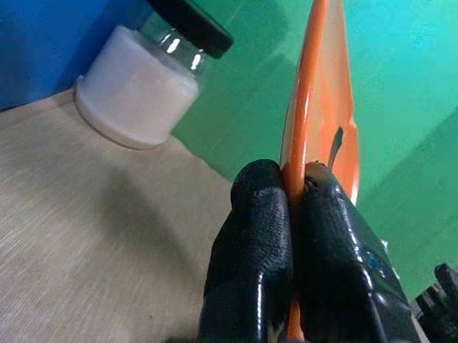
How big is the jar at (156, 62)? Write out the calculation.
True size ≈ 16.3 cm
Edges: (104, 135), (196, 6)
Size in the image = √((196 − 104)² + (135 − 6)²) = 158 px
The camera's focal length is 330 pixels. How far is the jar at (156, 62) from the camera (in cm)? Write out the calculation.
Distance from the camera = focal length × true size ÷ size in the image = 330 × 16.3 ÷ 158 = 34.0 cm
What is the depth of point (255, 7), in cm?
40.8
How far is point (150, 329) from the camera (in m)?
0.211
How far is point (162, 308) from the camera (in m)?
0.230
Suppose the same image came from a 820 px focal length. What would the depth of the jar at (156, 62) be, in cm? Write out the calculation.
Distance from the camera = focal length × true size ÷ size in the image = 820 × 16.3 ÷ 158 = 84.6 cm
